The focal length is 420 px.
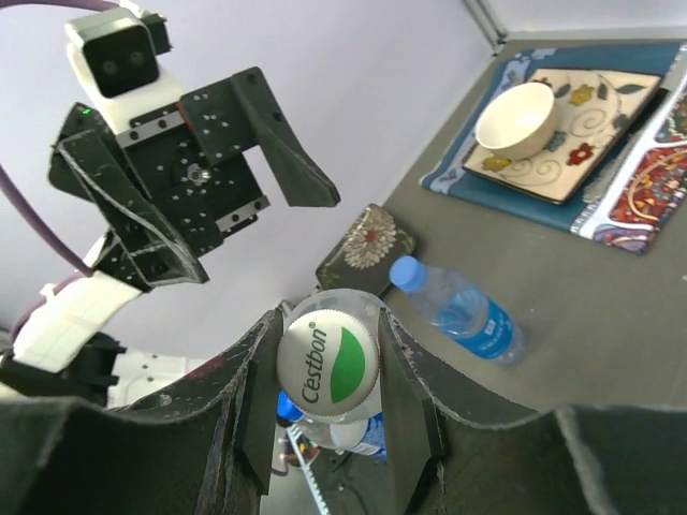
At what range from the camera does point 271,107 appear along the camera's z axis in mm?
288

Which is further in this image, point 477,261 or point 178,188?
point 477,261

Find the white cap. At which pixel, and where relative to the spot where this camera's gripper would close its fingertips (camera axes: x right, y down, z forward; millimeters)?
(327, 359), offset (-1, 9, -24)

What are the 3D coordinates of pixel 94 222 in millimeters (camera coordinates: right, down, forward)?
(-428, -66, 719)

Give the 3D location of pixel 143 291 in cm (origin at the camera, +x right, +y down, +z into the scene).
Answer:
(-19.8, 3.0, 41.5)

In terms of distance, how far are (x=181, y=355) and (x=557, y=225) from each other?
756 millimetres

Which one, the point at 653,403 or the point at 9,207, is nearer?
the point at 653,403

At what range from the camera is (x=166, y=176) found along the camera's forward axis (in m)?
0.290

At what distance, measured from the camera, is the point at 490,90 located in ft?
2.577

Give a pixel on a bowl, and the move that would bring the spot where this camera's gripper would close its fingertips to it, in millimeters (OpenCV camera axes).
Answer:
(515,117), offset (270, -242, 497)

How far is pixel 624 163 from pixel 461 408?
598 millimetres

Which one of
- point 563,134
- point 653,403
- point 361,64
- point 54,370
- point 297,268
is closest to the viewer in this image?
point 653,403

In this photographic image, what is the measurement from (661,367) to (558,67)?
0.506 m

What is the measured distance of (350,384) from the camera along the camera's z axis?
124 mm

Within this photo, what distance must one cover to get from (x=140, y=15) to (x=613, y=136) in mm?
555

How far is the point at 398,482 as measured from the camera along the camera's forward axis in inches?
3.80

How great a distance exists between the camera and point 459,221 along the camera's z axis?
690 mm

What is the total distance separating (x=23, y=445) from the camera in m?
0.031

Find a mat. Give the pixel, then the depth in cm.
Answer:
(644, 182), 50.3 cm

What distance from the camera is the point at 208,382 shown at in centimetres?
8.3

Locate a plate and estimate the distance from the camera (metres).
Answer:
[580,150], 0.577 metres
